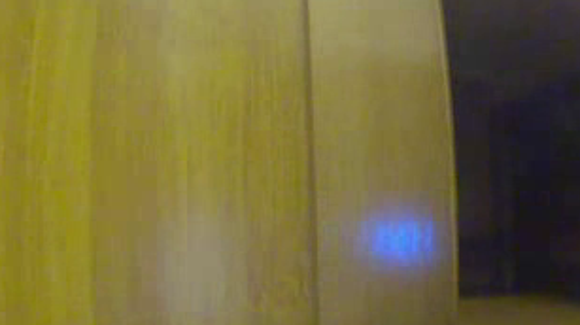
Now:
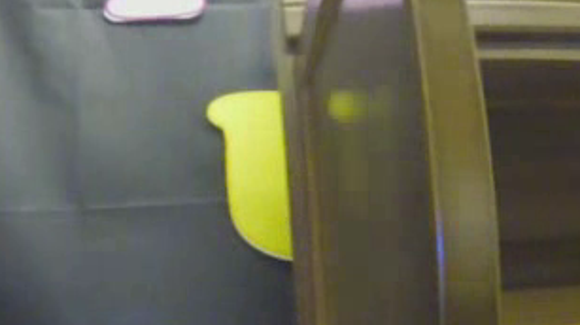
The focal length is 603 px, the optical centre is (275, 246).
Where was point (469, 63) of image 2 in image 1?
moved
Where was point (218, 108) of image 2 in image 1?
out of view
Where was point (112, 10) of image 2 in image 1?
out of view
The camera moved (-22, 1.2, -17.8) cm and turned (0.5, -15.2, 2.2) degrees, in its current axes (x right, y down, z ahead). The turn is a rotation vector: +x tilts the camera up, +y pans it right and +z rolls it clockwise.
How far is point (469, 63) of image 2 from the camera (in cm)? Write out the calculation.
In image 1: it moved, so can't triangulate
Depth ≈ 11.4 cm
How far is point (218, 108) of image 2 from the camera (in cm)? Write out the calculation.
In image 1: out of view, so can't triangulate
Depth ≈ 102.6 cm
